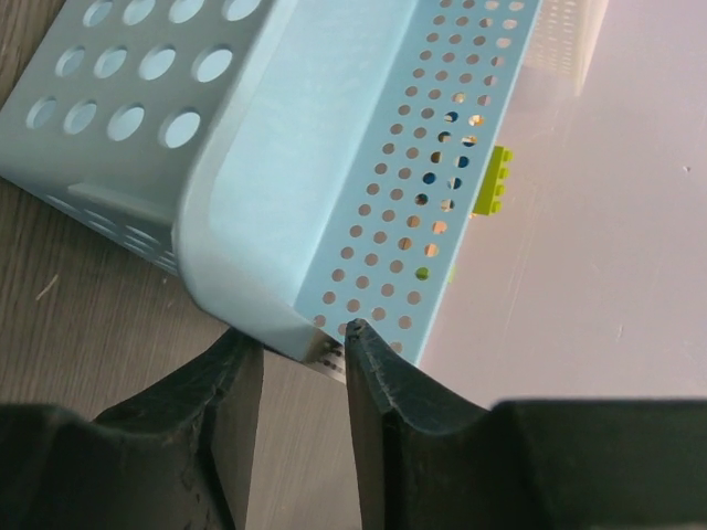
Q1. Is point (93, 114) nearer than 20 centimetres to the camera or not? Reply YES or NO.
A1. YES.

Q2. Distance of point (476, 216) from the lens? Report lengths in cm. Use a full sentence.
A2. The z-distance from the camera to point (476, 216) is 64 centimetres.

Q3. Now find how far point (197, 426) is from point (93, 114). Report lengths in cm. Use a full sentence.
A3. distance from point (93, 114) to point (197, 426) is roughly 8 centimetres

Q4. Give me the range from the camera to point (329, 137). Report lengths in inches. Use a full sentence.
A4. Looking through the camera, point (329, 137) is about 11 inches away.

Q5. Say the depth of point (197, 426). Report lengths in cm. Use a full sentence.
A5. Seen from the camera, point (197, 426) lies at a depth of 7 centimetres.

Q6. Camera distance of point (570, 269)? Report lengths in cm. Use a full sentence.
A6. The camera sees point (570, 269) at a depth of 59 centimetres.

